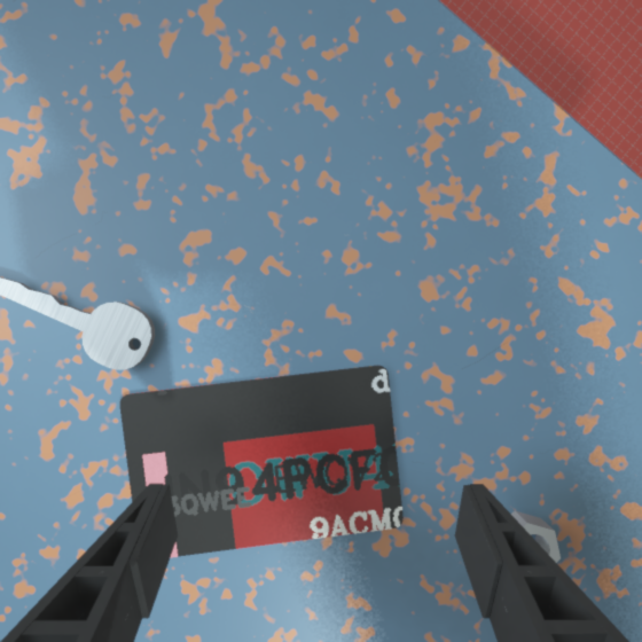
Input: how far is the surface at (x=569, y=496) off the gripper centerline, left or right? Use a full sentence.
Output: The left/right displacement of the surface at (x=569, y=496) relative to the tool tip is 84 mm to the right.
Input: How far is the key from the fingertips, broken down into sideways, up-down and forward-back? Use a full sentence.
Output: I can touch the key with my fingertips by moving 67 mm to the left, 33 mm up and 41 mm forward.
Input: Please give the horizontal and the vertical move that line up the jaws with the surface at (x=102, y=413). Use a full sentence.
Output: To face the surface at (x=102, y=413) head-on, the hand should translate 68 mm to the left and 5 mm up.
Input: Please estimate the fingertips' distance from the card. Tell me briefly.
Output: Straight-line range from the fingertips to the card: 35 mm.
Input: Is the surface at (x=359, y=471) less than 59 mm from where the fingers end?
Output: yes
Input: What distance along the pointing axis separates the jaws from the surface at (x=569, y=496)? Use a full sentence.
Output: The remaining forward travel before the fingers are even with the surface at (x=569, y=496) is 29 mm.
